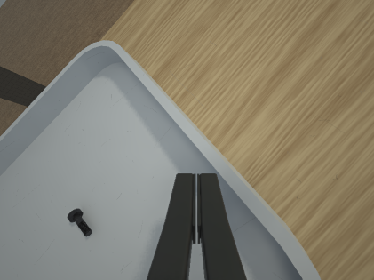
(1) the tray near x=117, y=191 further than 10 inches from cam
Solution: no
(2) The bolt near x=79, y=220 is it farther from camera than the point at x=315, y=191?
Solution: yes
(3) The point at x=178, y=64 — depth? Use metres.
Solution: 0.180 metres
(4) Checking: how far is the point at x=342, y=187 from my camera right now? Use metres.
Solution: 0.104 metres
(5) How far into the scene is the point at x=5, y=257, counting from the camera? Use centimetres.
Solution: 21.0 centimetres
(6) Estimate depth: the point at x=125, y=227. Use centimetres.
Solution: 15.7 centimetres
